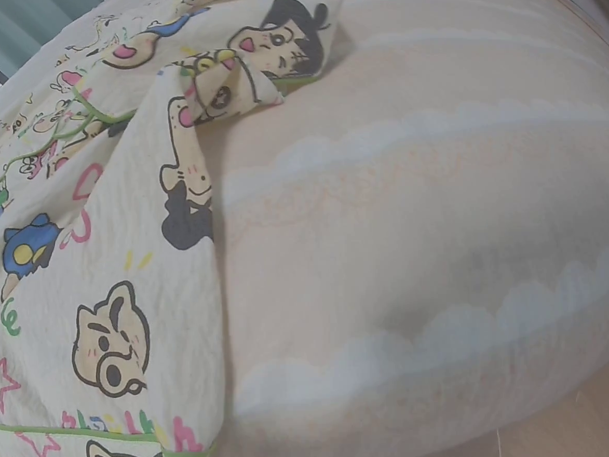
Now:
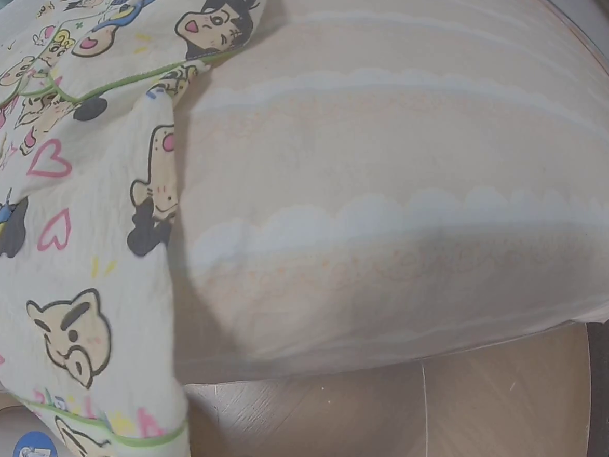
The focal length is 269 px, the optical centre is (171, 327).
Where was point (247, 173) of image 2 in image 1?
[386, 262]
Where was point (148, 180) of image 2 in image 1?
moved
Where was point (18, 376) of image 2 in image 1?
moved
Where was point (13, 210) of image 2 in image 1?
moved
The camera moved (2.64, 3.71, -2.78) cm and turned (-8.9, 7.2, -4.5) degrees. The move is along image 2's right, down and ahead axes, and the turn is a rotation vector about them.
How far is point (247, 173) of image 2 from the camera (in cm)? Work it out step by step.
Match in image 1: (386, 262)
Lens distortion: too large to triangulate
Depth ≈ 9.8 cm
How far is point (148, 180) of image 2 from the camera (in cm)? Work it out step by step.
Match in image 1: it moved, so can't triangulate
Depth ≈ 10.1 cm
